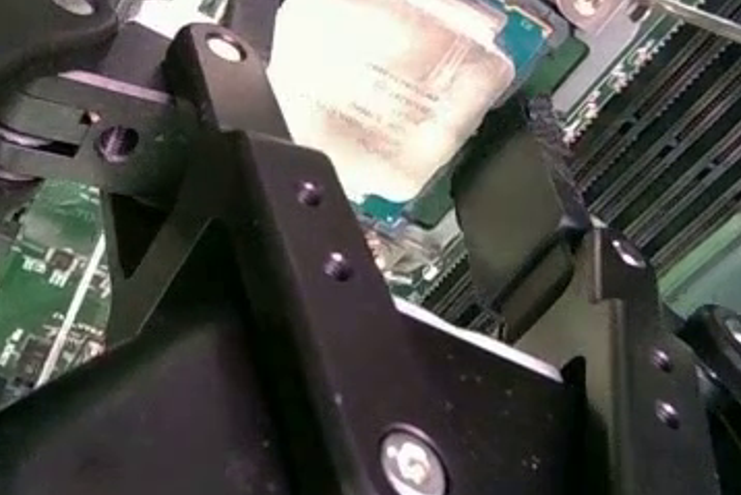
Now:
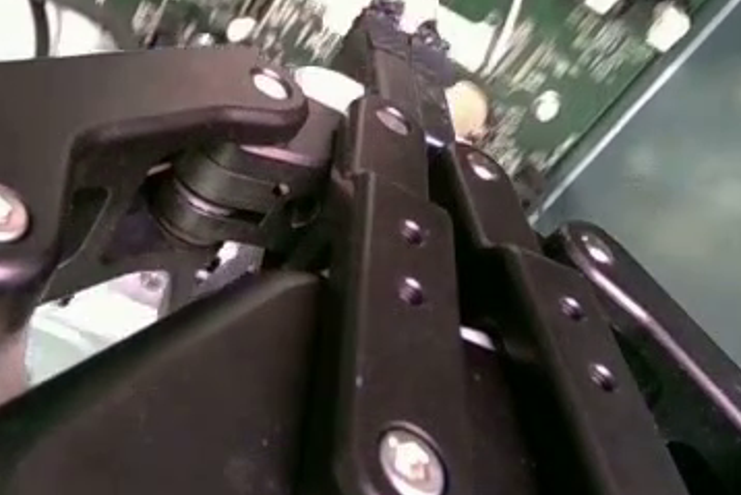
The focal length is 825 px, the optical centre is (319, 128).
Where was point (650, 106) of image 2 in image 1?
hidden
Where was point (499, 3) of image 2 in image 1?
hidden
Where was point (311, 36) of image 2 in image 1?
hidden
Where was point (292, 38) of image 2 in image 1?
hidden
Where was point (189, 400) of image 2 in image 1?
on the gripper
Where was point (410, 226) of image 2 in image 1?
on the gripper
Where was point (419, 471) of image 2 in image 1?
on the gripper
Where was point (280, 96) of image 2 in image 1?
moved
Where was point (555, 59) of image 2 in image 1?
hidden
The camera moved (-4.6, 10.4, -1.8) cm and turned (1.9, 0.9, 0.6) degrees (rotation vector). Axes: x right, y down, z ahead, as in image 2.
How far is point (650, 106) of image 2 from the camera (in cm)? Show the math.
Same point in image 1: hidden, so can't triangulate
Depth ~ 22.9 cm
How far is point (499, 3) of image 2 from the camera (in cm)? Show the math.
Same point in image 1: hidden, so can't triangulate
Depth ~ 22.4 cm
